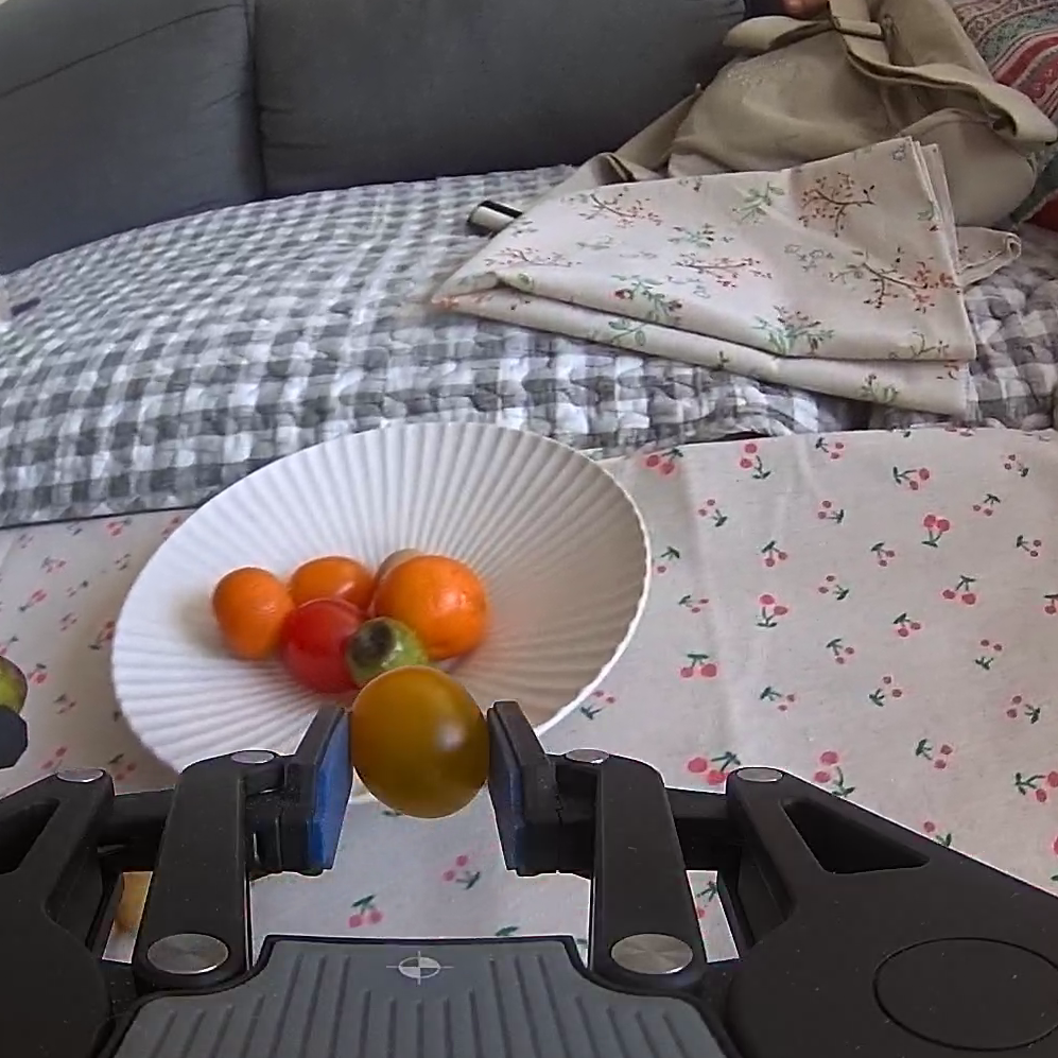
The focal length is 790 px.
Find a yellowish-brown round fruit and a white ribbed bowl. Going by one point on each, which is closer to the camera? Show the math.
Yellowish-brown round fruit: pixel (417, 729), depth ≈ 13.0 cm
White ribbed bowl: pixel (558, 548), depth ≈ 32.4 cm
Depths: 13.0 < 32.4
Closer to the camera: yellowish-brown round fruit
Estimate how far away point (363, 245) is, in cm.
63.6
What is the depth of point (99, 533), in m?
0.45
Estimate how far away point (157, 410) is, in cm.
46.5
